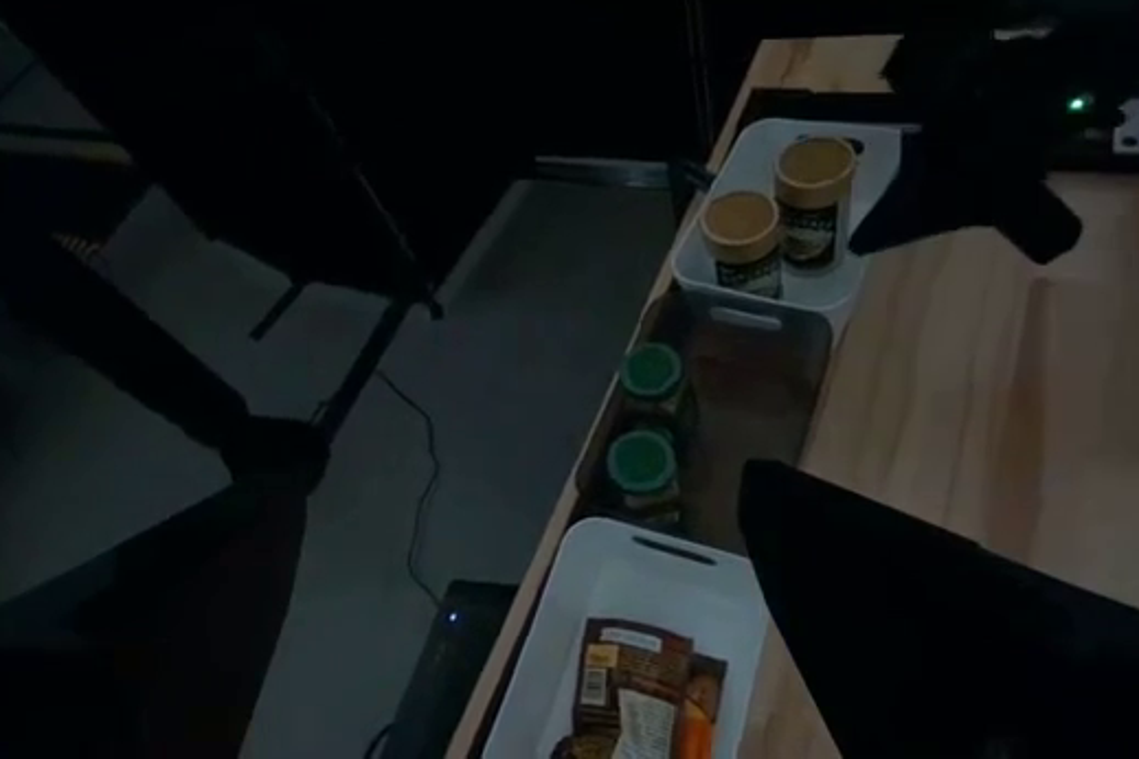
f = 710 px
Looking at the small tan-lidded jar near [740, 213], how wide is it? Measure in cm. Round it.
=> 6
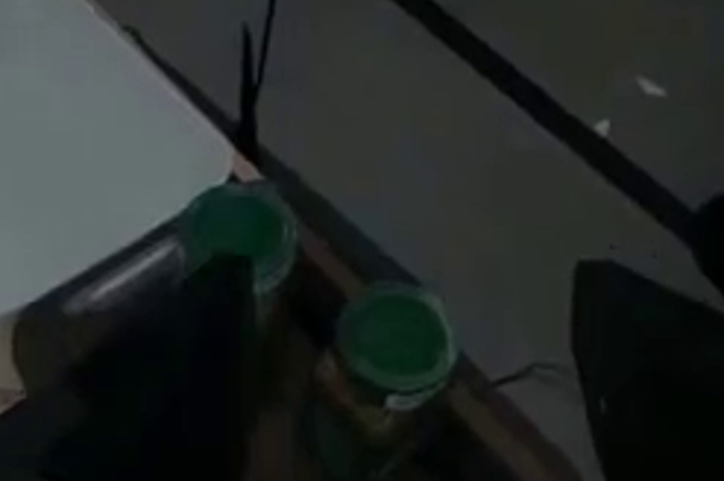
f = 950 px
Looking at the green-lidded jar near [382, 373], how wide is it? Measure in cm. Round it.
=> 4
